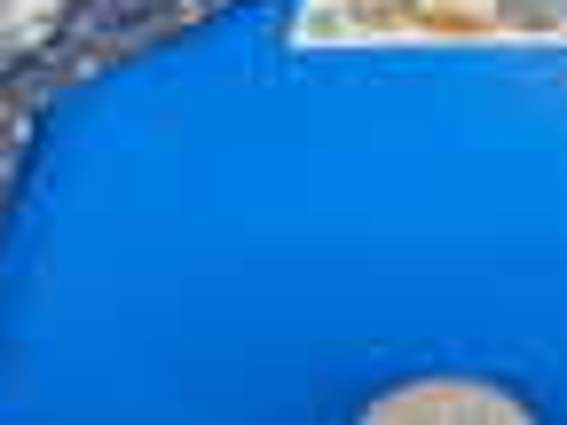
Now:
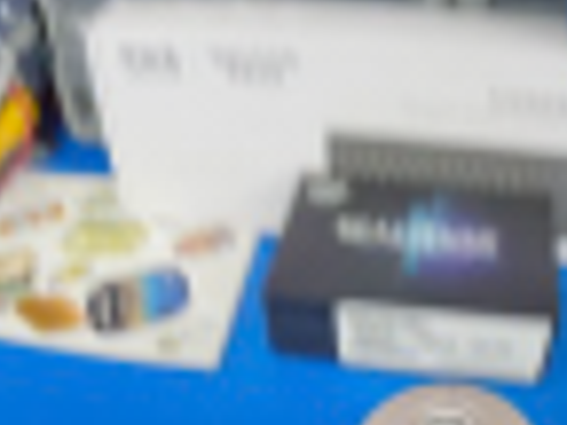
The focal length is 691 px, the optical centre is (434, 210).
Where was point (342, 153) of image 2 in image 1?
out of view
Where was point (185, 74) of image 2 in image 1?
out of view
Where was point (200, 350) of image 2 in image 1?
out of view
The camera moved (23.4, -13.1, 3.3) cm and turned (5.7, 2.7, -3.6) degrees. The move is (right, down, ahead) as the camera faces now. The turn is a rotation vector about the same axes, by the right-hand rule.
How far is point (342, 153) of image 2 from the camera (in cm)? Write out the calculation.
Match in image 1: out of view, so can't triangulate
Depth by eye: about 38.7 cm
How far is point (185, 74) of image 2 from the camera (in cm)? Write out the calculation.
Match in image 1: out of view, so can't triangulate
Depth by eye: about 36.3 cm
